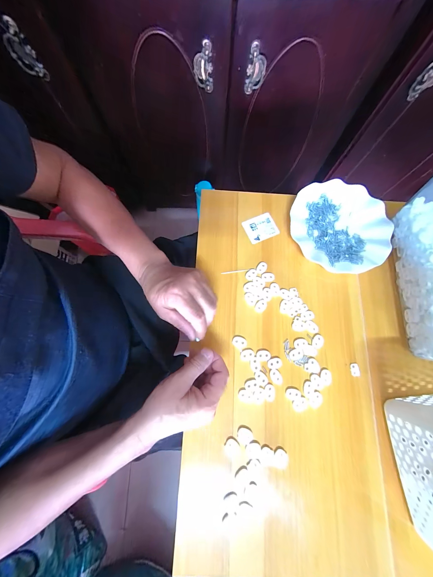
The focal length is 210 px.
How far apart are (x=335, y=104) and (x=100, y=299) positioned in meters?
0.708

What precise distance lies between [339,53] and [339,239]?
39.8 centimetres

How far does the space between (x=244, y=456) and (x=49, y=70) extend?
0.817 metres

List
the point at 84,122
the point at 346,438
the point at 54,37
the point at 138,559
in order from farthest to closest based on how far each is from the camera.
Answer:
the point at 138,559 → the point at 84,122 → the point at 54,37 → the point at 346,438

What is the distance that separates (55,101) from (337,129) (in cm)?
71.8

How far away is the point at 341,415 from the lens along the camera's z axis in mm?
334

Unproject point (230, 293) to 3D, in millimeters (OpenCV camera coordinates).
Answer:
(25, 8, 373)

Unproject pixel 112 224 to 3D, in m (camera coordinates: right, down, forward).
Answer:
(-0.161, -0.099, 0.323)

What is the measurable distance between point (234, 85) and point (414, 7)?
0.331 metres

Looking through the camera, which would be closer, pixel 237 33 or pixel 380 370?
pixel 380 370

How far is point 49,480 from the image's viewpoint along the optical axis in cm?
23.6

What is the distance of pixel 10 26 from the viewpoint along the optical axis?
365mm

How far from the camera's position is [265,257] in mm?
392

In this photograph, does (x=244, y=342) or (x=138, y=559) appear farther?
(x=138, y=559)

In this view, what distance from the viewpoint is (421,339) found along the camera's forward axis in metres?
0.327

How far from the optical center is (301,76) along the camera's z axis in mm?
478

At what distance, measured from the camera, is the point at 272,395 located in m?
0.332

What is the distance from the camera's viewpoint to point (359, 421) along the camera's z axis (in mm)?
329

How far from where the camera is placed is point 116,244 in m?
0.324

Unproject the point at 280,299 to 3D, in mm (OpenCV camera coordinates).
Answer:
(113, 19, 370)

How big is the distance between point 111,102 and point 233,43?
0.309m

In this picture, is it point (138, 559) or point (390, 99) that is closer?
point (390, 99)

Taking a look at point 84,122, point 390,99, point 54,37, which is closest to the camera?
point 54,37
